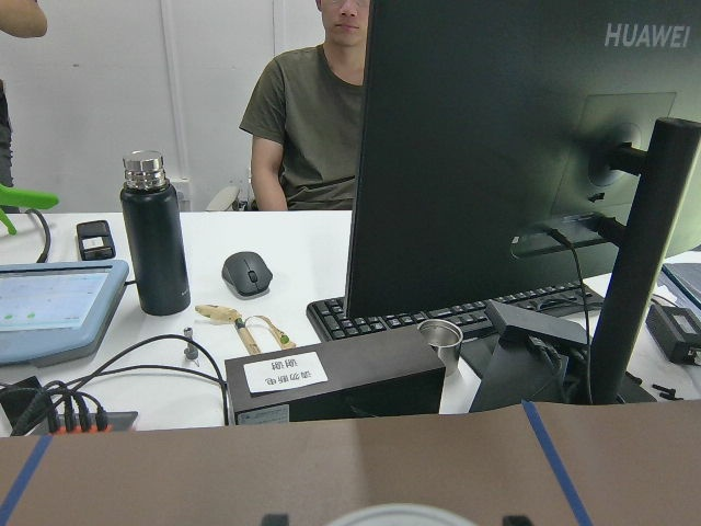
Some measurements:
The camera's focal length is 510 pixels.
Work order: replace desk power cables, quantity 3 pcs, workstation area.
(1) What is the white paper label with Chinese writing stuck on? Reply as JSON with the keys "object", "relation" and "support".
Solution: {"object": "white paper label", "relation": "on", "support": "dark rectangular box"}
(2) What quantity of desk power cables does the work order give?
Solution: 3 pcs
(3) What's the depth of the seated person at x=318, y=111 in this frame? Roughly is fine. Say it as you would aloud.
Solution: Fifty-three inches
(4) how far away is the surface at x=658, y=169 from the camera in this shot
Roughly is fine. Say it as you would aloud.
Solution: Eighteen inches
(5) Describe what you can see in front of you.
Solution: I see a white desk with a large monitor seen from behind, a keyboard, a mouse, a dark bottle, a small metal cup and a tangle of black cables. A person in an olive-green T-shirt sits on the far side, partly hidden by the monitor. In the foreground there is a brown surface with blue stripes.
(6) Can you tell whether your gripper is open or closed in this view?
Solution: No, my gripper's fingers aren't clearly visible here, so I can't tell.
